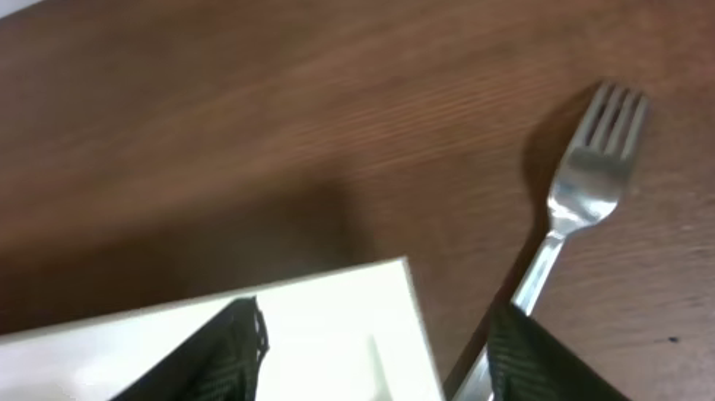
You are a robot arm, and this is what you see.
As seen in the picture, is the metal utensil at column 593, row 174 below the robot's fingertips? Nope.
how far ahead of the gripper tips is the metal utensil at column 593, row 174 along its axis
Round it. 0.11 meters.
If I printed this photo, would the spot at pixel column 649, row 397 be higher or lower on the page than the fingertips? Lower.
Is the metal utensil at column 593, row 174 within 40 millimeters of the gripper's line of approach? Nope.
